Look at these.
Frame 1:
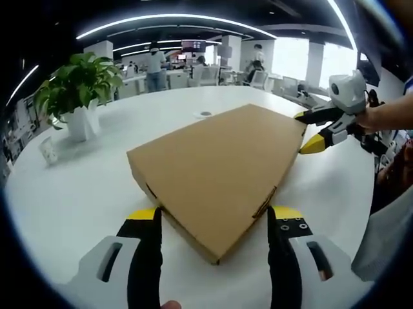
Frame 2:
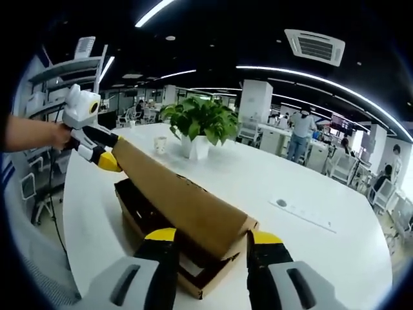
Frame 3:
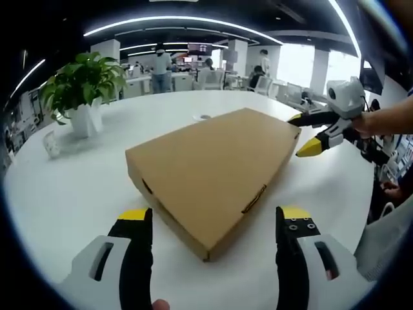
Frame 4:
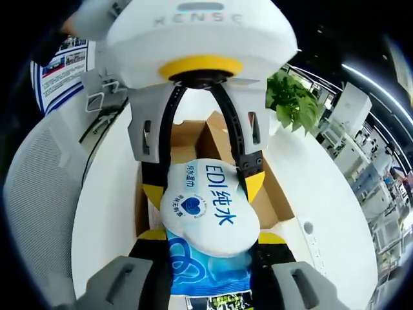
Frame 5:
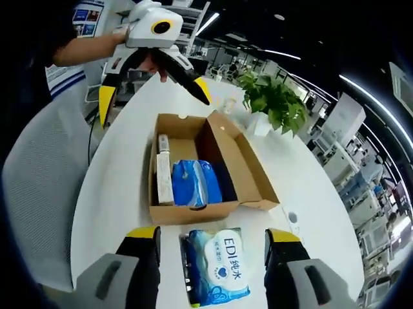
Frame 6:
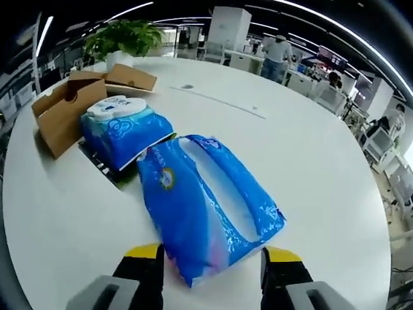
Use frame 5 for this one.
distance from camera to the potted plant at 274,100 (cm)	48.7
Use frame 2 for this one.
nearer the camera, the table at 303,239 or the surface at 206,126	table at 303,239
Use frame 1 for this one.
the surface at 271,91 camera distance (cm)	390.6
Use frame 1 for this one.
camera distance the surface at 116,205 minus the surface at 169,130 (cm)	-20.9
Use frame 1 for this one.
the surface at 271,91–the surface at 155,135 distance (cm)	452.8
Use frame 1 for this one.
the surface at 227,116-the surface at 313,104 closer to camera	surface at 227,116
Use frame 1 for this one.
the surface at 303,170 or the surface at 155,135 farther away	surface at 155,135
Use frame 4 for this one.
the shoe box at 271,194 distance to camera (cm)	31.9
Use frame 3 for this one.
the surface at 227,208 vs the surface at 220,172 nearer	surface at 227,208
